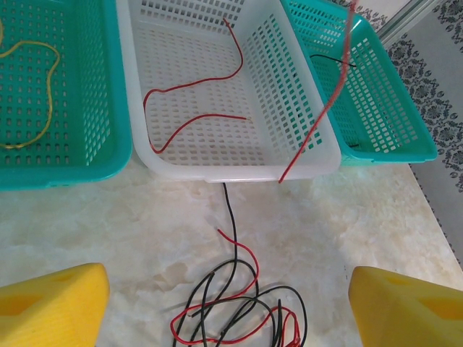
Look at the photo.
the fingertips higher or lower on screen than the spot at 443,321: higher
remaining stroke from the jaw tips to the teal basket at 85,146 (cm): 22.8
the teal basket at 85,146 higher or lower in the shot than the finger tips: higher
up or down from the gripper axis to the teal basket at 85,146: down
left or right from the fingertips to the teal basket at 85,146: left
